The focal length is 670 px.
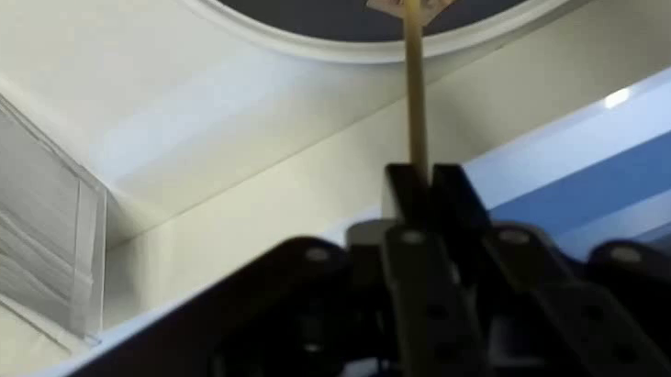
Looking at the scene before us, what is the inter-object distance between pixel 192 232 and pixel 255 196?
8.8 cm

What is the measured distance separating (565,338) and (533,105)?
54.0 cm

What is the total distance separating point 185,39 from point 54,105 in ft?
0.47

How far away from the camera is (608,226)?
78.3 cm

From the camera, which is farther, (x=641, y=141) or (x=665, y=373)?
(x=641, y=141)

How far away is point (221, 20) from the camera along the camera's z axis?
513 millimetres

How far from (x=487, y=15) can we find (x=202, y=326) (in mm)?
525

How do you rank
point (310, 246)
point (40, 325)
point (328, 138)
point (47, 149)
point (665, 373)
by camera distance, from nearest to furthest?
point (665, 373)
point (310, 246)
point (40, 325)
point (47, 149)
point (328, 138)

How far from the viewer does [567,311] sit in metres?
0.10

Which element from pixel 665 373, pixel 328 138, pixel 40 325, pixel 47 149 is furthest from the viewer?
pixel 328 138

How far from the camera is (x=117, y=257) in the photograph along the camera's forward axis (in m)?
0.80

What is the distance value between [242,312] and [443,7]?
1.594ft

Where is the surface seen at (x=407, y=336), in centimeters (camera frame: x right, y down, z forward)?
(1.0, 2.0, 9.5)

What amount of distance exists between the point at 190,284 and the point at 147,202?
105 millimetres

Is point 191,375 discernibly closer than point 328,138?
Yes

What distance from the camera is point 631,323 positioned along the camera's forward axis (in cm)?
10.0

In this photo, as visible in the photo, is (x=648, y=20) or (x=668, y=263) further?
(x=648, y=20)

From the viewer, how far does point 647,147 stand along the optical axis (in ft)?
2.20

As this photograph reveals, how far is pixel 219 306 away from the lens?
0.347ft

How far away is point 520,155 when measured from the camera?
24.39 inches

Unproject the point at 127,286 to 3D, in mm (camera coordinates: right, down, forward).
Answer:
(-239, 112, 769)

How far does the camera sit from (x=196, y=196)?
2.468 feet

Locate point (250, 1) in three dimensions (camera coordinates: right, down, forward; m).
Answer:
(-0.067, -0.146, 0.513)
